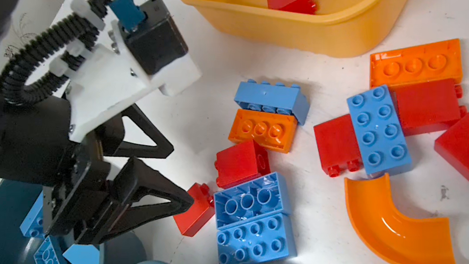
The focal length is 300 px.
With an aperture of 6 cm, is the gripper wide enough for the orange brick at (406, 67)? yes
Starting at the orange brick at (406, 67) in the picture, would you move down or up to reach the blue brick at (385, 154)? down
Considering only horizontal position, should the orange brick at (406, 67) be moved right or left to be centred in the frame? left
